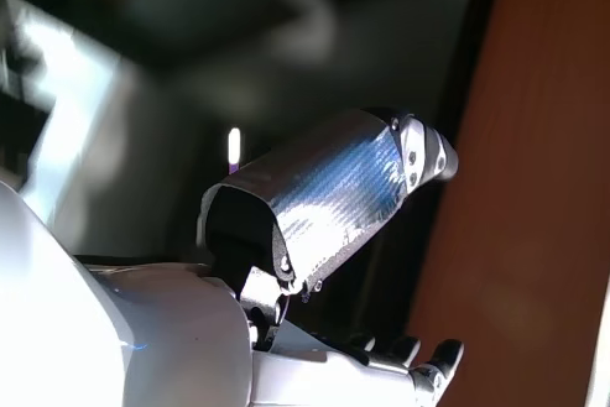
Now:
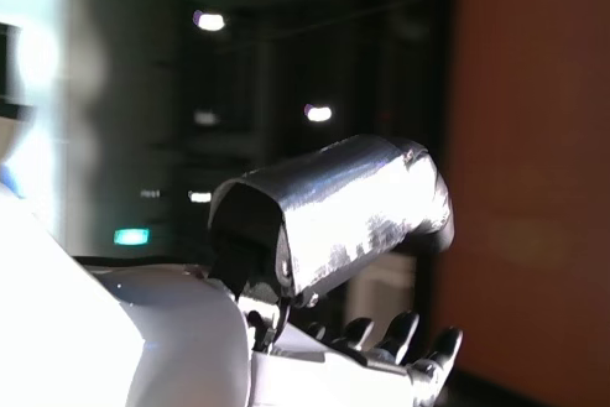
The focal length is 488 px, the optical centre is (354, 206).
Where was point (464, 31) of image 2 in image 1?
[447, 213]
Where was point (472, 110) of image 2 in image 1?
[439, 285]
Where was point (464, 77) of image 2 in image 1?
[439, 253]
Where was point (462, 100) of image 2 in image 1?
[432, 274]
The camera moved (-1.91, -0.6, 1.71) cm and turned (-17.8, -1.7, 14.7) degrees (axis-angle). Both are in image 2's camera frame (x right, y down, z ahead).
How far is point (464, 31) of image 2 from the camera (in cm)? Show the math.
Same point in image 1: (447, 213)
Lens distortion: small
Corrected for the turn = (447, 213) rotated by (17.8, 1.7, -14.7) degrees = (446, 30)
Disparity in x = 446 - 464 = -18 px
Pixels from centre = 446 - 354 = 92 px
Depth = (focal length * move right - pixels from centre * move ahead) / disparity = (488 * (-1.91) - 92 * 1.71) / (-18) = (-932.08 - 157.32) / (-18) = -1089.4 / (-18) = 60.5 cm
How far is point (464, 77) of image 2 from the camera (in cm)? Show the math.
Same point in image 1: (439, 253)
Lens distortion: small
Corrected for the turn = (439, 253) rotated by (17.8, 1.7, -14.7) degrees = (446, 75)
Disparity in x = 446 - 464 = -18 px
Pixels from centre = 446 - 354 = 92 px
Depth = (focal length * move right - pixels from centre * move ahead) / disparity = (488 * (-1.91) - 92 * 1.71) / (-18) = (-932.08 - 157.32) / (-18) = -1089.4 / (-18) = 60.5 cm
